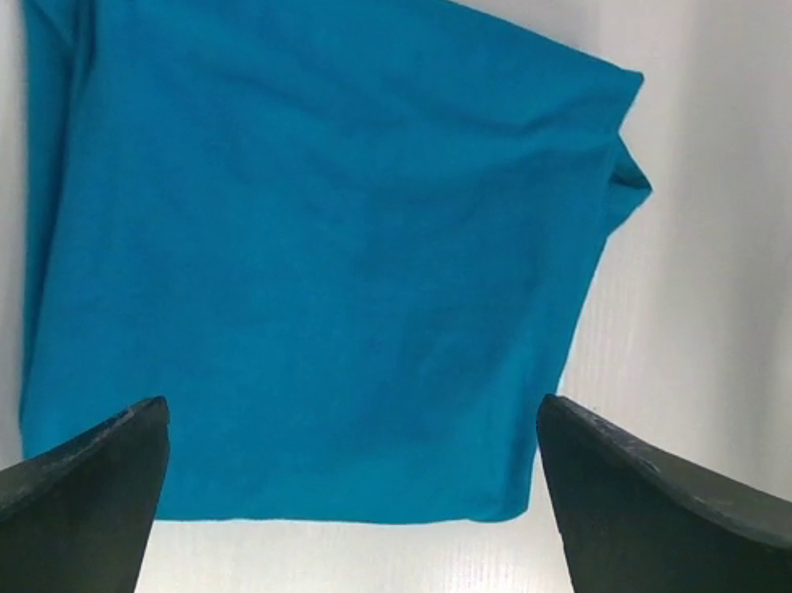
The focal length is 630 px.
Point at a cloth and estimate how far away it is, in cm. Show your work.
Pixel: (331, 195)
Edges: (29, 231), (609, 231)
Span in the image = 609 - 29 = 580 px
Actual span ≈ 24.3 cm
Distance = focal length × actual span / span in the image = 630 × 24.3 / 580 = 26.4 cm
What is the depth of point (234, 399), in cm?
23.2
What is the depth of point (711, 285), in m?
0.363
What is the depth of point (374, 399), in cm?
25.7
